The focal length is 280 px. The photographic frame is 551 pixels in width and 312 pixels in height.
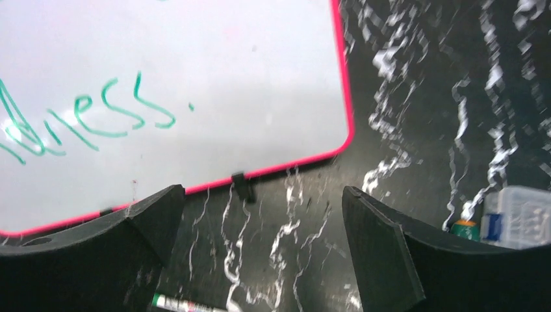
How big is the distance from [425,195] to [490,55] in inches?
7.50

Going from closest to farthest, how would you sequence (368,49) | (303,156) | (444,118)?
(303,156) < (444,118) < (368,49)

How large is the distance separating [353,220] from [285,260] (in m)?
0.200

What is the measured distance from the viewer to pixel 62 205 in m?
0.299

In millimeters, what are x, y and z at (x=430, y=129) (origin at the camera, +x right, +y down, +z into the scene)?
(178, -34, 323)

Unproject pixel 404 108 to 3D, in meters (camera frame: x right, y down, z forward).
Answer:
(0.151, -0.059, 0.331)

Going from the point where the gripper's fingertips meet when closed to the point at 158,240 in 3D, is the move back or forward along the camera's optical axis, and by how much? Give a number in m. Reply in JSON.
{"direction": "back", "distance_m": 0.033}

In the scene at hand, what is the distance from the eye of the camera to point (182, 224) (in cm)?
32.8

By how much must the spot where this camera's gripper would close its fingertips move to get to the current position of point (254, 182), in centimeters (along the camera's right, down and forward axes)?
(-1.7, 1.1, 18.1)

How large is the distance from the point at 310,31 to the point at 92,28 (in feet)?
0.494

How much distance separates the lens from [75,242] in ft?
0.248

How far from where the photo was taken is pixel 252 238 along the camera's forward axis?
31.7cm

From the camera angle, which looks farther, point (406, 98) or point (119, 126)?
point (406, 98)

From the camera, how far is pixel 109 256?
0.265 feet

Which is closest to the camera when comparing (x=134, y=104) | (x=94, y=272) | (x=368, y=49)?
(x=94, y=272)

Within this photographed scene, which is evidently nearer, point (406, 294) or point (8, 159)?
point (406, 294)

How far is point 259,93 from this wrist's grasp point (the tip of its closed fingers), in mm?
118

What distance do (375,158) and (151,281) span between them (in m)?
0.272

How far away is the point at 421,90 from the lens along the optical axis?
1.092 ft

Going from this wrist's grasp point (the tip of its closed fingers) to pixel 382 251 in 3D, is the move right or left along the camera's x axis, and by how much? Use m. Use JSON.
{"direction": "right", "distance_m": 0.044}

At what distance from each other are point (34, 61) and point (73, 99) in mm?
34

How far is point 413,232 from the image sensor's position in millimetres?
81

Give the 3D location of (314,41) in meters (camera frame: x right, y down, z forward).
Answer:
(0.030, -0.090, 0.215)

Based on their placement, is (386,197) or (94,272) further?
(386,197)

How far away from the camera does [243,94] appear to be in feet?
0.785

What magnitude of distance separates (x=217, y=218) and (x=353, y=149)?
177mm

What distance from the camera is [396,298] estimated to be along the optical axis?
86mm
